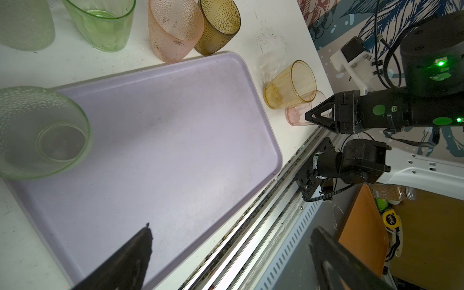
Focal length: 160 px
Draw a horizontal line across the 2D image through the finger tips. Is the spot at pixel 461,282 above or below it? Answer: below
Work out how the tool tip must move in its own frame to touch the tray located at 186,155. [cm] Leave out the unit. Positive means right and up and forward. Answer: [-7.4, -5.7, 17.9]
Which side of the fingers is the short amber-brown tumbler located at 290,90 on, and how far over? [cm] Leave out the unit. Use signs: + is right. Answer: 12.1
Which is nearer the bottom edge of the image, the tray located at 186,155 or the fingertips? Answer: the fingertips
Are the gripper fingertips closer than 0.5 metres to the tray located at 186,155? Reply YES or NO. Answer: YES
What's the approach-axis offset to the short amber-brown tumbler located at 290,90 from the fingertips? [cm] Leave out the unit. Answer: 26.6
